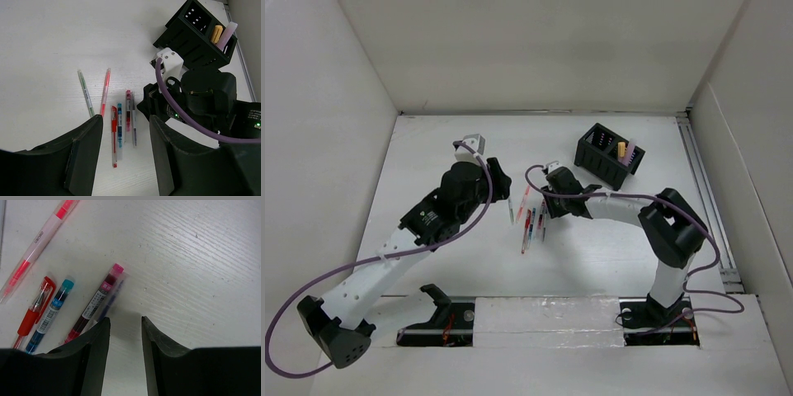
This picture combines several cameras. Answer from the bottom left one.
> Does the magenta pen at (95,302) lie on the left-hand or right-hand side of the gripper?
left
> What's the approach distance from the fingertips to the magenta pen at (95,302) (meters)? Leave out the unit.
0.012
